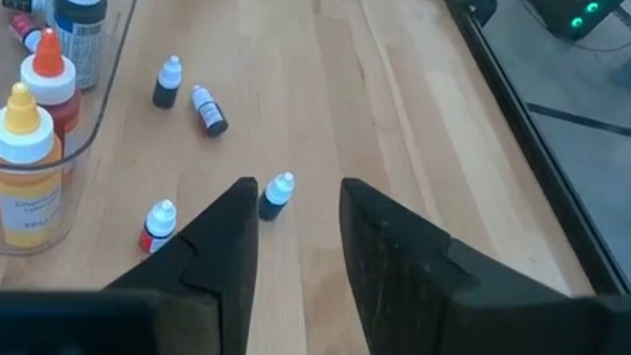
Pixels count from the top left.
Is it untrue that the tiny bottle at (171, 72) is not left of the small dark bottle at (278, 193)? yes
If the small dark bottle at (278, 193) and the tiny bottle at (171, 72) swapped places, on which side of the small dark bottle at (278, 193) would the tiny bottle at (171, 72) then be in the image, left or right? right
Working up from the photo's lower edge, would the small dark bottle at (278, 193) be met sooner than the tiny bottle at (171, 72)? yes
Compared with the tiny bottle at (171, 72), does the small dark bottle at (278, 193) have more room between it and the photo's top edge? yes
